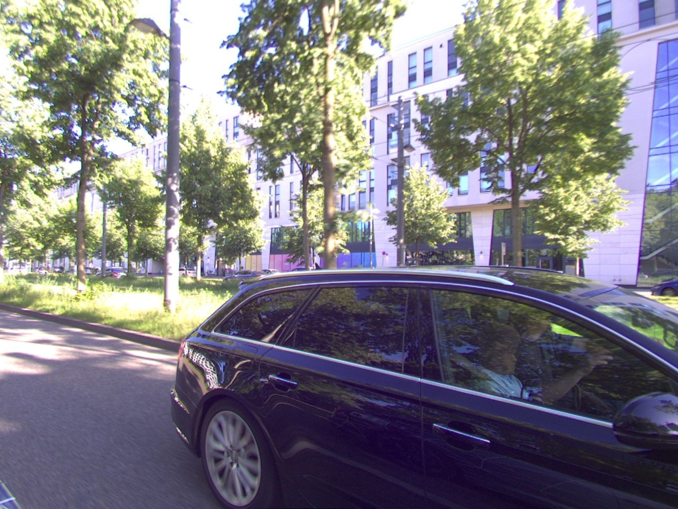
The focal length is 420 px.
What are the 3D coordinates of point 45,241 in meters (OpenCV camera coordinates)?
(-32.37, -1.35, 44.37)

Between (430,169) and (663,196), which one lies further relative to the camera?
(663,196)

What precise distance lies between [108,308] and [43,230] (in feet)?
138

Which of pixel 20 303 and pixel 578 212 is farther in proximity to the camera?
pixel 578 212

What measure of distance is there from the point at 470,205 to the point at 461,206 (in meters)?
0.78

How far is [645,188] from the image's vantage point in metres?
34.4

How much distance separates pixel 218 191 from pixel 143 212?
8.83 meters

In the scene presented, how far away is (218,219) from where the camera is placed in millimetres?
27591

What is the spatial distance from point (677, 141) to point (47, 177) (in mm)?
45004

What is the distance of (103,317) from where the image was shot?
963 cm

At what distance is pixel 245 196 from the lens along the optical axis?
28.3 metres

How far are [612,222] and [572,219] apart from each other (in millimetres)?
2086

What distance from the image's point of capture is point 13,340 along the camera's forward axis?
307 inches

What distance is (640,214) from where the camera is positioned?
34.5 m

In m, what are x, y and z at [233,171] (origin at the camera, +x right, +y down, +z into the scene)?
(-7.31, -5.54, 28.71)

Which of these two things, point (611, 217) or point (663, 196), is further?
point (663, 196)

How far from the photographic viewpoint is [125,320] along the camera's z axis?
29.3ft

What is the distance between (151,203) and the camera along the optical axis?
28854 mm

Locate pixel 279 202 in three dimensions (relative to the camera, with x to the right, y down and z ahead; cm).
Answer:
(-834, -703, 5845)

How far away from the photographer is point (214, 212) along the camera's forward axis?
88.6 ft

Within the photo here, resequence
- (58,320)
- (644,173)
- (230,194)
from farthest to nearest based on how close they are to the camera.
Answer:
(644,173) > (230,194) > (58,320)

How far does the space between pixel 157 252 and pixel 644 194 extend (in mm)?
51493

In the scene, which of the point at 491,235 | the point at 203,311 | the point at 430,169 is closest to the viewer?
the point at 203,311
